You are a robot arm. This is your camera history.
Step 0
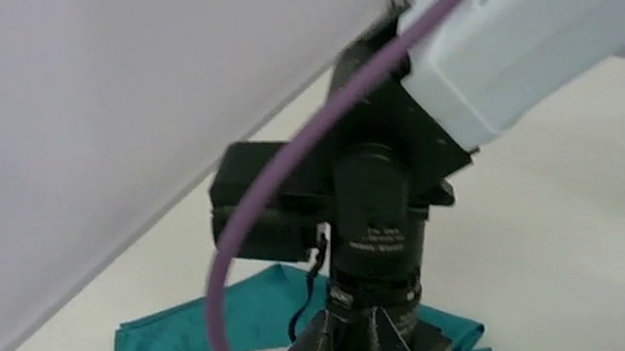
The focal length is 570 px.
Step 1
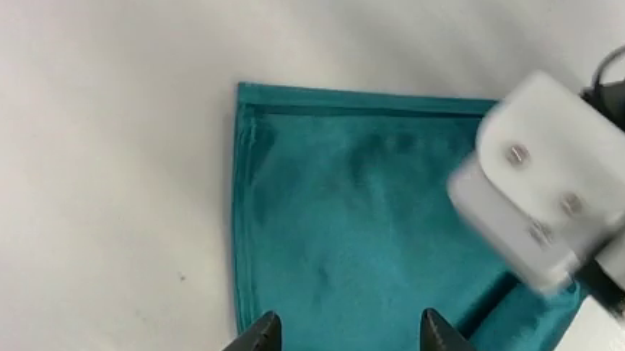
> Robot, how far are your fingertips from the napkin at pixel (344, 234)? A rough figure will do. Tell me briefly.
Approximately 0.13 m.
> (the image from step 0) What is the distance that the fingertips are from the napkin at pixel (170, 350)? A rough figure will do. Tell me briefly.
0.44 m in a straight line.
